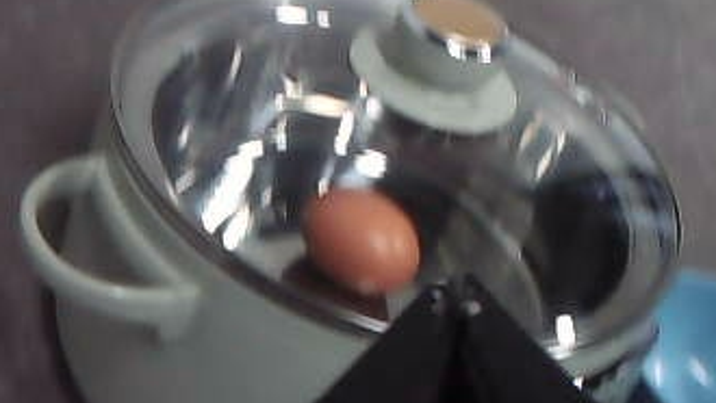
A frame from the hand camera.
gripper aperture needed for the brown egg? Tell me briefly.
49 mm, roughly.

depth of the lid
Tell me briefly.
The depth is 468 mm.

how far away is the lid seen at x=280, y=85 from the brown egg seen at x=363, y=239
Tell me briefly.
Estimated: 90 mm.

